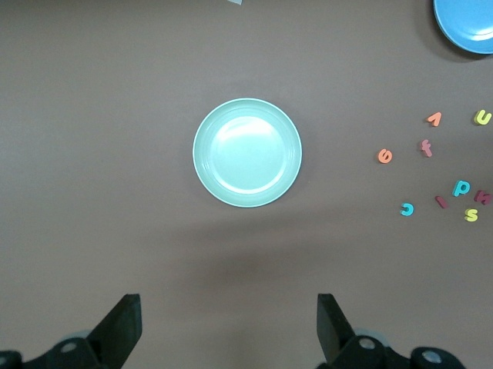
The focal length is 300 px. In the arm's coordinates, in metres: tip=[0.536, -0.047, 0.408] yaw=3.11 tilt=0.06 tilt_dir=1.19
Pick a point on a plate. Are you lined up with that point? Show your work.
Plate: pixel (247, 142)
Where the gripper would land: (248, 189)
Error right in the picture: about 0.001 m
Error up in the picture: about 0.088 m
Picture right, in the arm's axes = (cos(yaw), sin(yaw)) = (cos(3.11), sin(3.11)) = (-1.000, 0.032)
Picture up, in the arm's axes = (-sin(yaw), cos(yaw)) = (-0.032, -1.000)
Move = error right * picture right + error up * picture up = 0.001 * (-1.000, 0.032) + 0.088 * (-0.032, -1.000) = (-0.004, -0.088) m
Goal = tip + move = (0.536, -0.047) + (-0.004, -0.088) = (0.532, -0.135) m
Length of the move = sqrt((-0.004)^2 + (-0.088)^2) = 0.088 m
Lined up (within 0.02 m)? 0.088 >= 0.02, so no
